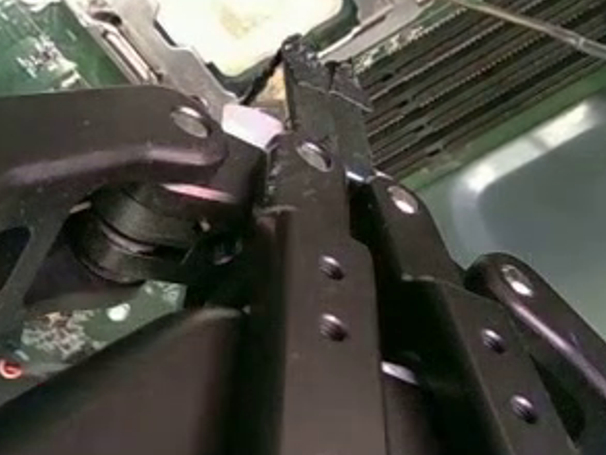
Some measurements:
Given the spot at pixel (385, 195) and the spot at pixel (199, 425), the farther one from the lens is the spot at pixel (385, 195).
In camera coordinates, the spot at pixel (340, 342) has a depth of eight centimetres.
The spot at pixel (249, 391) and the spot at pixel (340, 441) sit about one centimetre from each other.
